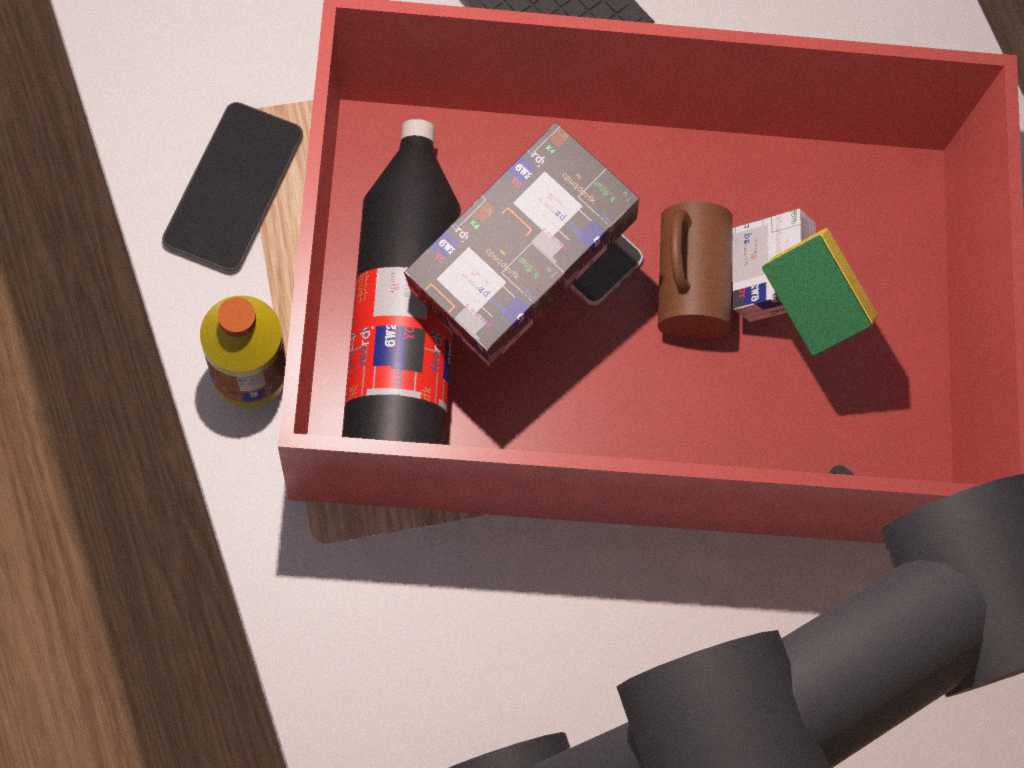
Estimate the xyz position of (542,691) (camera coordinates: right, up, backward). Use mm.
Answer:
(26, -261, -1447)

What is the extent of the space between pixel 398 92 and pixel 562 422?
34.6cm

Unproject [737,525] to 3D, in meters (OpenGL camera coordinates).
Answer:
(0.196, -0.123, -1.478)

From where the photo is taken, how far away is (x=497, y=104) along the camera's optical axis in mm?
1594

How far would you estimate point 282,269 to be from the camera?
5.073ft

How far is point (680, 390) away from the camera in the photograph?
5.044 ft

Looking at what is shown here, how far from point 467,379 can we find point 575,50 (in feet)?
1.001

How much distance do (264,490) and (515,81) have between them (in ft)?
1.421

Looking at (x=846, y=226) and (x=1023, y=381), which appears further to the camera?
(x=846, y=226)

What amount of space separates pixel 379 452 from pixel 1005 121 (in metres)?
0.611

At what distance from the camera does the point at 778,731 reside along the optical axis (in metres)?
1.017

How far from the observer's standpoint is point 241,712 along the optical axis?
92.21 inches

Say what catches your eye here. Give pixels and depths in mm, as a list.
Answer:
- mug (695, 271): 1505 mm
- sponge (820, 292): 1435 mm

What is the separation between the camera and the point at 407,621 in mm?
1457

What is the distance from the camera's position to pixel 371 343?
4.738 feet

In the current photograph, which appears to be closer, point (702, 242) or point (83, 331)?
point (702, 242)

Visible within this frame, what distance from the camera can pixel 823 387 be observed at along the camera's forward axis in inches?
60.97

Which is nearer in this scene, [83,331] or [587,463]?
[587,463]
